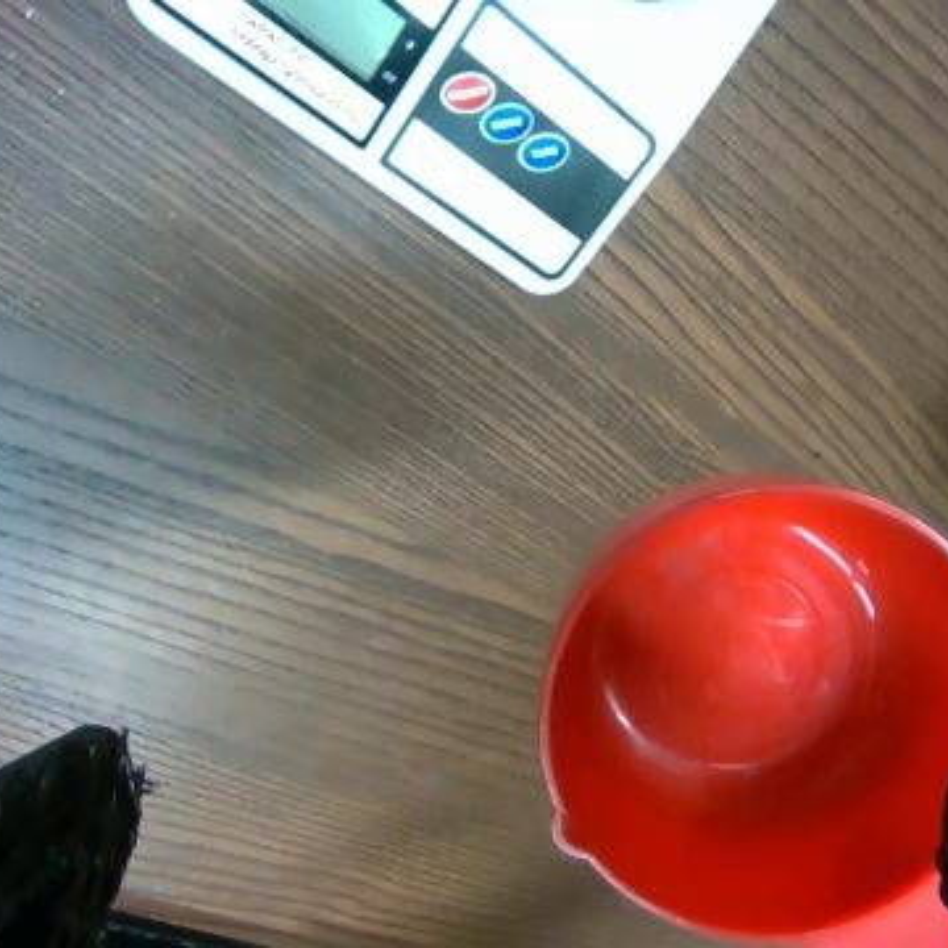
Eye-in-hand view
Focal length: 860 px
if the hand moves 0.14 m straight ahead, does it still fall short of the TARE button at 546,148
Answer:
Yes.
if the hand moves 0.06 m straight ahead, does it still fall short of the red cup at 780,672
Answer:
No.
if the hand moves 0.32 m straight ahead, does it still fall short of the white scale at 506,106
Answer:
No.
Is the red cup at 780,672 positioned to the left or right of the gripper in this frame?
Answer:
Right.
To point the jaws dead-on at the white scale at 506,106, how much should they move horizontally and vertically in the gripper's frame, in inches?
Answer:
Move 0.5 in to the left and 2.3 in up.
